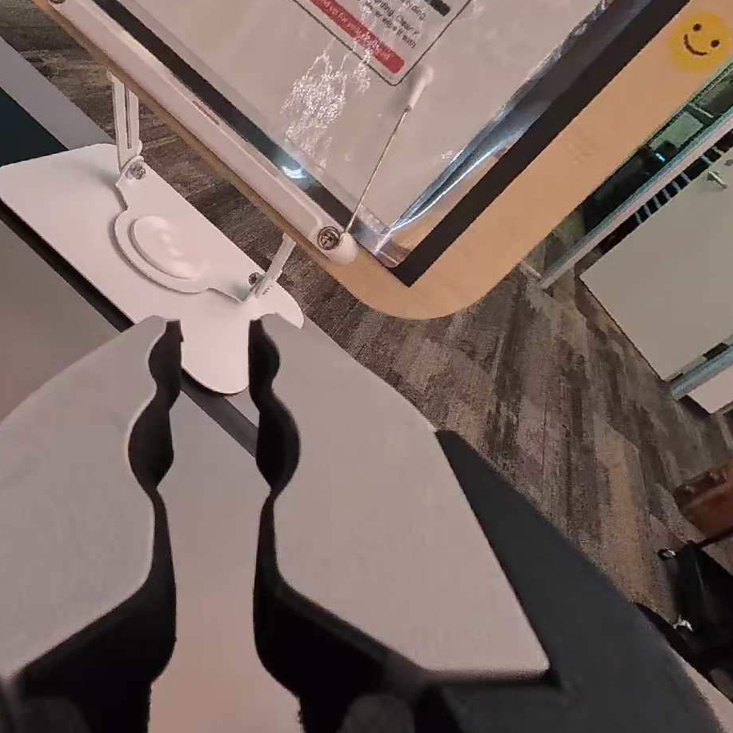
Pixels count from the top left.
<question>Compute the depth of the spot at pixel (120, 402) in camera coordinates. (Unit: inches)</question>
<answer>That's 3.7 in.</answer>
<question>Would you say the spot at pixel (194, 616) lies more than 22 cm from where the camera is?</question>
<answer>Yes</answer>
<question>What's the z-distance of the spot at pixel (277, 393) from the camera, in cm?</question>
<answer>Looks like 10.2 cm.</answer>
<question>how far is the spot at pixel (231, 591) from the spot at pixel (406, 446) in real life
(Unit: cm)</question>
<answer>~26.0 cm</answer>
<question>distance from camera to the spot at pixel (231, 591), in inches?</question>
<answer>12.7 in from the camera.</answer>
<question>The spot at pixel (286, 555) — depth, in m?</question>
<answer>About 0.076 m.</answer>
